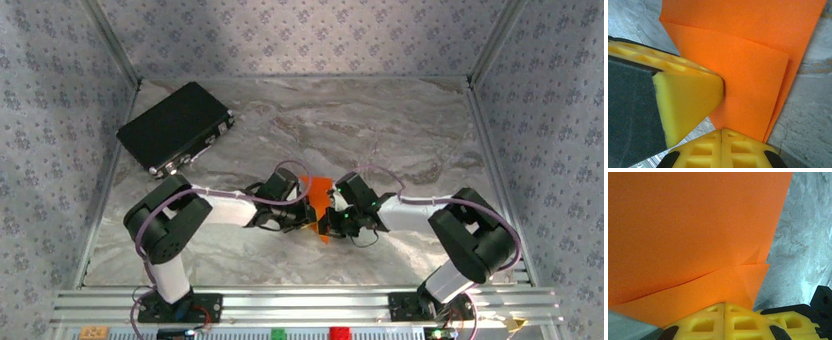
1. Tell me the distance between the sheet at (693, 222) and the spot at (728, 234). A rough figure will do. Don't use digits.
two centimetres
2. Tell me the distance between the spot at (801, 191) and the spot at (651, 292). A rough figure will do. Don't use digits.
fourteen centimetres
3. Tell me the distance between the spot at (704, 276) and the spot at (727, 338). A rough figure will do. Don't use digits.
three centimetres
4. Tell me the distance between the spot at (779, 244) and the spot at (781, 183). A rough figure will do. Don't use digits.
five centimetres
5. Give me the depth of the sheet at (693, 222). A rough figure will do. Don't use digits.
six centimetres
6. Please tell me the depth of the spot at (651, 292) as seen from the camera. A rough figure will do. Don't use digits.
six centimetres
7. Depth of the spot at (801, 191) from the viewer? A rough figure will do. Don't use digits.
twelve centimetres
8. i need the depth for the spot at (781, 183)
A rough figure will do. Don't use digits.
ten centimetres
